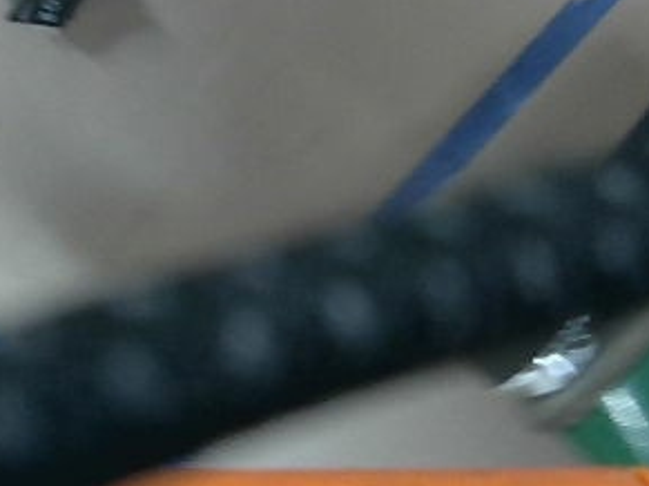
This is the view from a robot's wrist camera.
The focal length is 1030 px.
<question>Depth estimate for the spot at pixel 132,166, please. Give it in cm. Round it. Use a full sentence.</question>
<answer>Looking through the camera, the spot at pixel 132,166 is about 28cm away.</answer>
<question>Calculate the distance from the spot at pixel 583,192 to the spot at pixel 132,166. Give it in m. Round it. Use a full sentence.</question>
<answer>The spot at pixel 132,166 lies at a distance from the spot at pixel 583,192 of about 0.12m.</answer>
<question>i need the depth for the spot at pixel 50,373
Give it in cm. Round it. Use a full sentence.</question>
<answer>The spot at pixel 50,373 lies at roughly 18cm from the camera.</answer>
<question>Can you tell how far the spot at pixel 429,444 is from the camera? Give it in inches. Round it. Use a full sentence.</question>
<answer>The spot at pixel 429,444 has a depth from the camera of 11in.</answer>
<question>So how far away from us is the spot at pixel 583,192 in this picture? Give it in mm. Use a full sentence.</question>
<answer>The depth of the spot at pixel 583,192 is 227mm.</answer>
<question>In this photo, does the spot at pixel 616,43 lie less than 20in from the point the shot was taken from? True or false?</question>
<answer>true</answer>
